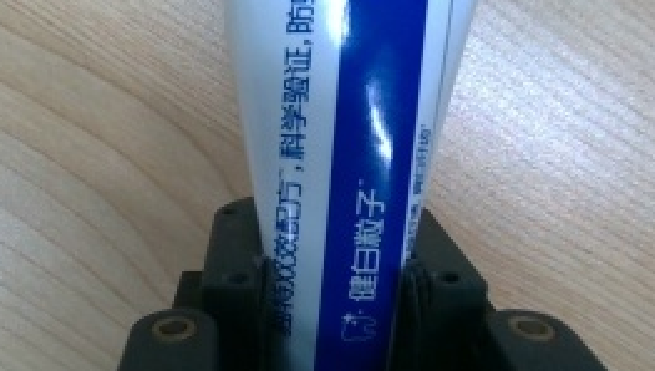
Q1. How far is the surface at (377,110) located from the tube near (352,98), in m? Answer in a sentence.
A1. From the surface at (377,110) to the tube near (352,98) it is 0.003 m.

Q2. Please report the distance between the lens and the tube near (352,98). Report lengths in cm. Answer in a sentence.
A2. From the viewpoint of this photo, the tube near (352,98) is 6.9 cm away.

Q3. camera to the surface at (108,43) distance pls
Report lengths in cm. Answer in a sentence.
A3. Measured from the camera, the surface at (108,43) is 12.7 cm away.

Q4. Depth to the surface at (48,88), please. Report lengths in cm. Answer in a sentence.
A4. The surface at (48,88) is at a depth of 12.7 cm.

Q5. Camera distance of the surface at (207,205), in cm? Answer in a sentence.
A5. The camera is separated from the surface at (207,205) by 13.3 cm.

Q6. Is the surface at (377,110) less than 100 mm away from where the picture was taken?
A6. Yes.

